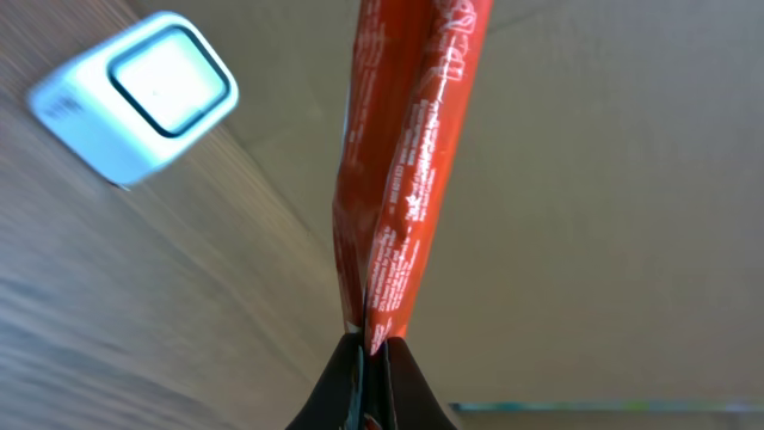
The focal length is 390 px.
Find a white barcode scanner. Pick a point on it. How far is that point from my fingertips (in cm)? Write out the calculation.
Where the fingertips would meet: pixel (377, 355), depth ≈ 9.5 cm
White barcode scanner: pixel (145, 91), depth ≈ 30.3 cm
Ahead = object depth - fingertip depth = 30.3 - 9.5 = 20.8 cm
Right of the fingertips ≈ -18.4 cm
Down from the fingertips ≈ -13.1 cm
Distance = sqrt(ahead^2 + right^2 + down^2) = sqrt(20.8^2 + (-18.4)^2 + (-13.1)^2) = 30.7 cm
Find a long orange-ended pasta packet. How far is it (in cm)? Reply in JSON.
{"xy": [420, 36], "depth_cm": 8.6}
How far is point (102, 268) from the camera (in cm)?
30.3
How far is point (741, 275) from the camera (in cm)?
45.7
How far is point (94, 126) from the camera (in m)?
0.300
